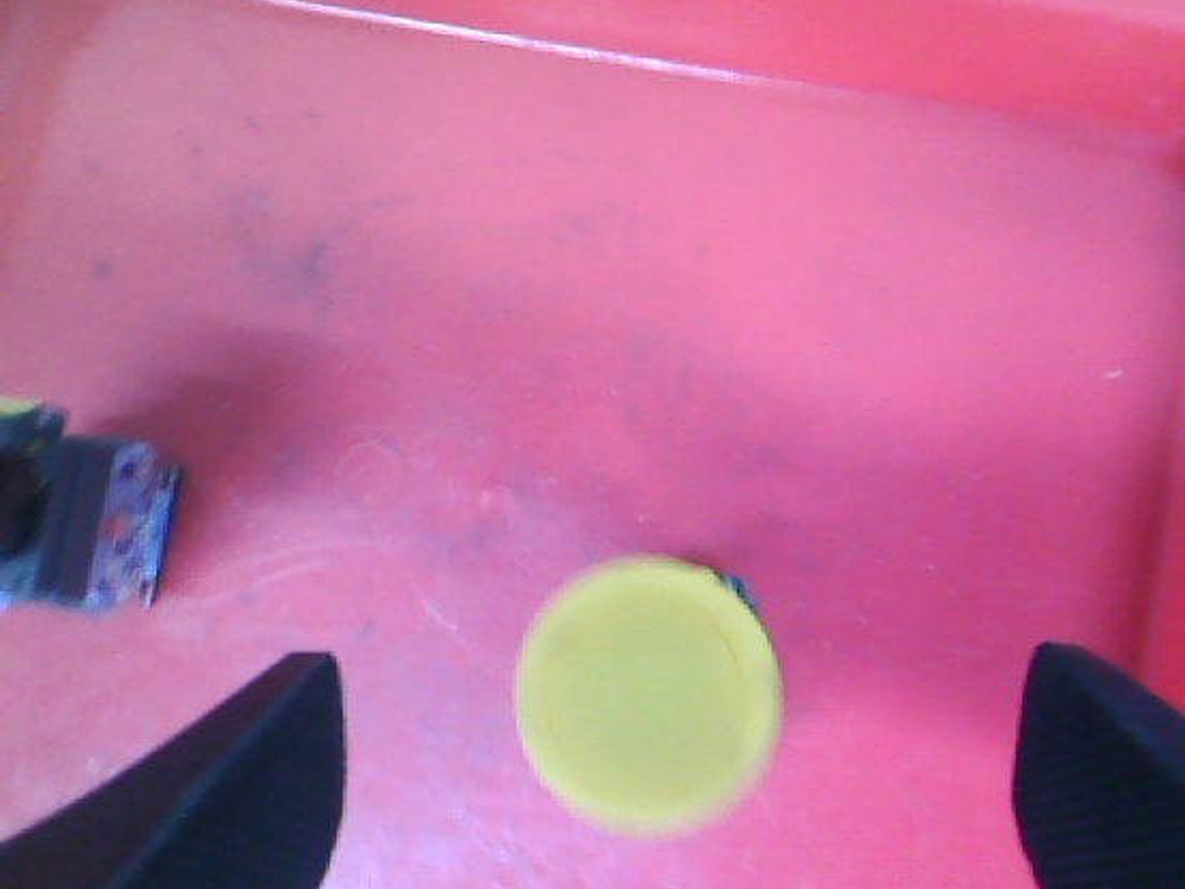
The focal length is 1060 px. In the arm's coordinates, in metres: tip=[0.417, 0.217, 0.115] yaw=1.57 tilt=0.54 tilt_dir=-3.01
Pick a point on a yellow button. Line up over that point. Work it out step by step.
Yellow button: pixel (650, 680)
Spot straight below the gripper: (695, 708)
Error right in the picture ≈ -0.007 m
Error up in the picture ≈ 0.004 m
Picture right, in the arm's axes = (cos(yaw), sin(yaw)) = (cos(1.57), sin(1.57)) = (0.001, 1.000)
Picture up, in the arm's axes = (-sin(yaw), cos(yaw)) = (-1.000, 0.001)
Move = error right * picture right + error up * picture up = -0.007 * (0.001, 1.000) + 0.004 * (-1.000, 0.001) = (-0.004, -0.007) m
New position = tip + move = (0.417, 0.217) + (-0.004, -0.007) = (0.413, 0.210) m
Length of the move = sqrt((-0.004)^2 + (-0.007)^2) = 0.008 m
Lined up before the move (within 0.02 m)? 0.008 < 0.02, so yes
